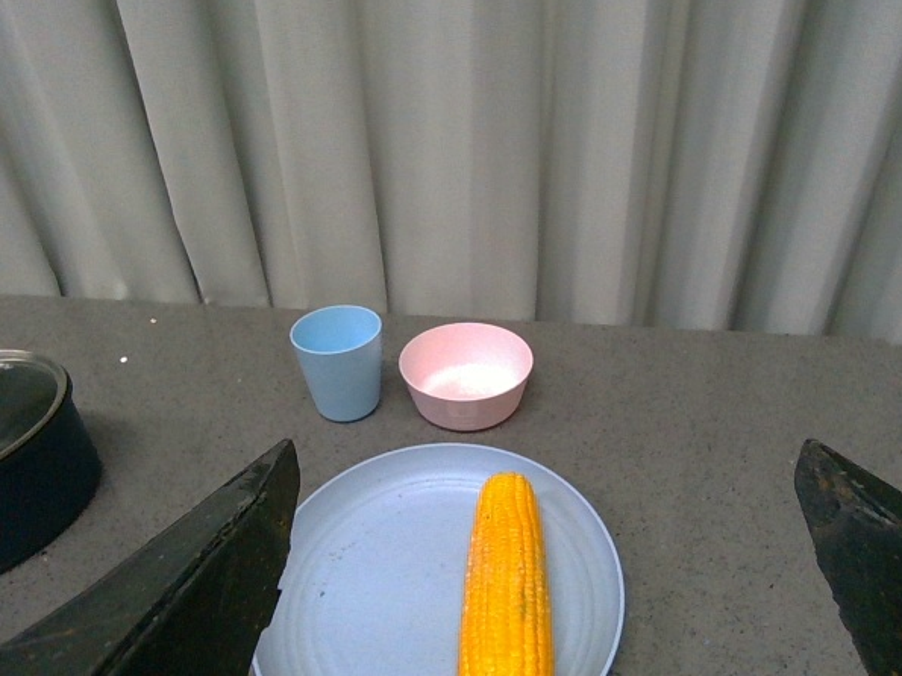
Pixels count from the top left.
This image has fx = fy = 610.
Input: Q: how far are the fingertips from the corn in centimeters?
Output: The separation between the fingertips and the corn measures 26.2 centimetres.
